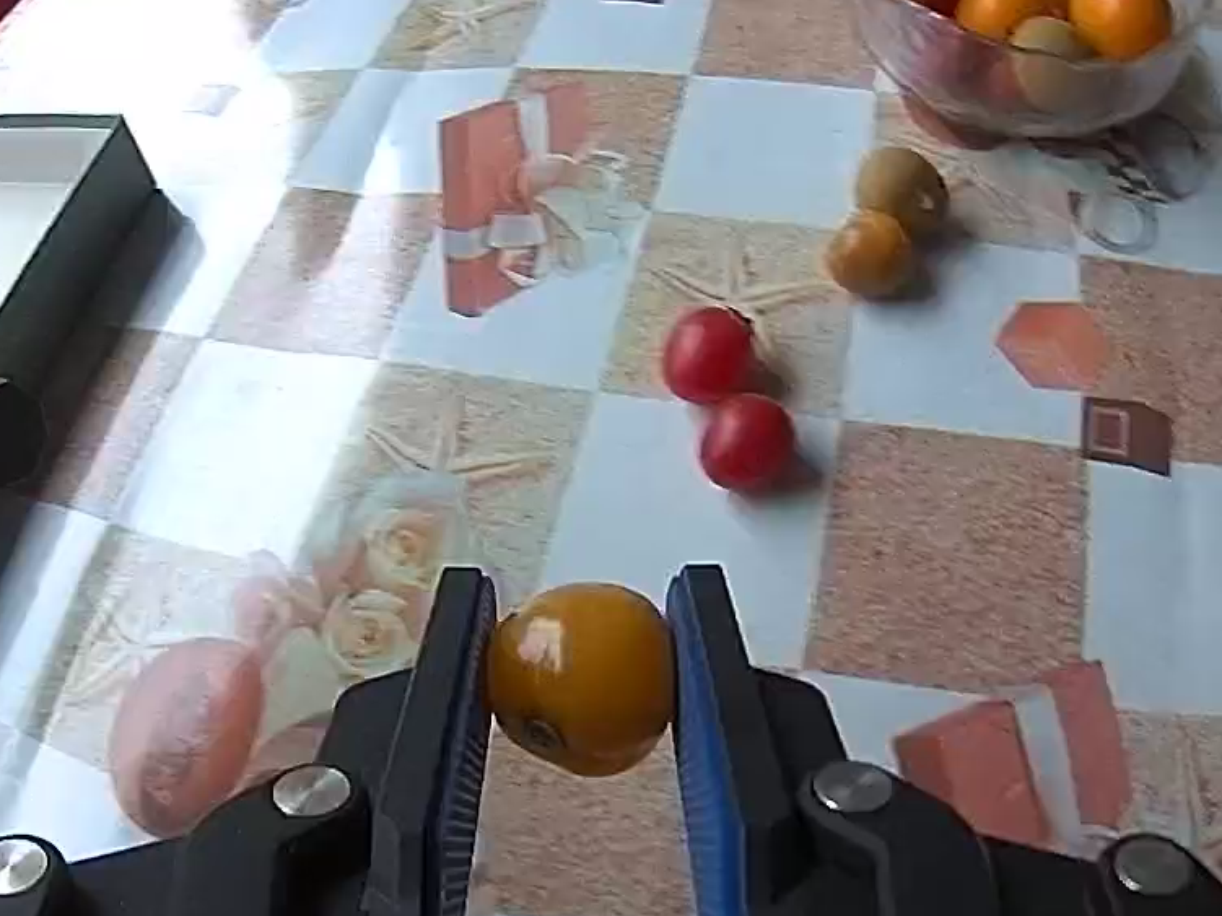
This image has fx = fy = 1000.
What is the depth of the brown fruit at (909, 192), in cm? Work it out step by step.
Physical size ≈ 2.8 cm
Opposite edges: (860, 164), (947, 213)
Size in the image = √((947 − 860)² + (213 − 164)²) = 100 px
Distance = focal length × physical size / size in the image = 1000 × 2.8 / 100 = 28.0 cm
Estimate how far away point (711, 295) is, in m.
0.27
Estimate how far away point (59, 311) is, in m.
0.30
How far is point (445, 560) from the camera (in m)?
0.24
